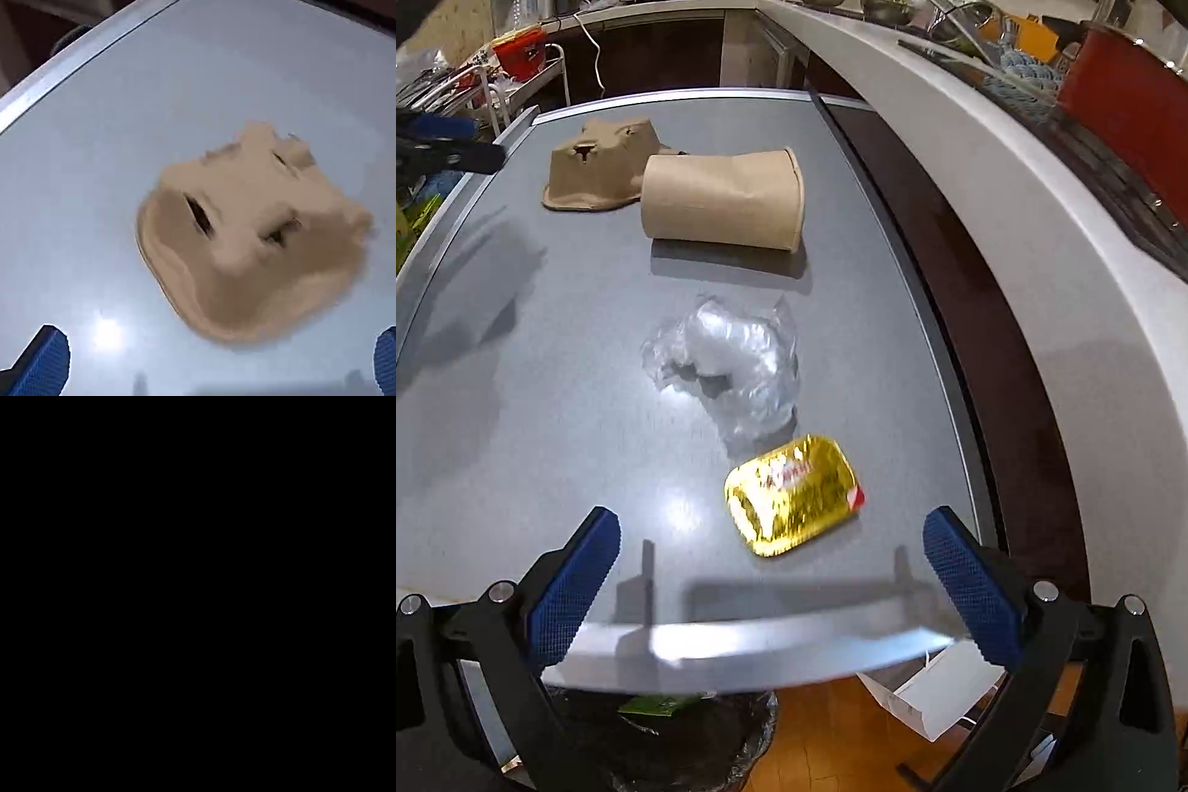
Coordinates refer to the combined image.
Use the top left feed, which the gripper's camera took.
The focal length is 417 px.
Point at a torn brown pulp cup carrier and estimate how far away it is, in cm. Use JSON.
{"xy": [255, 242], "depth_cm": 16.2}
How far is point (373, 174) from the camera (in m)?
0.223
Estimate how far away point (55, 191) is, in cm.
23.4
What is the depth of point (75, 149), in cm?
24.9
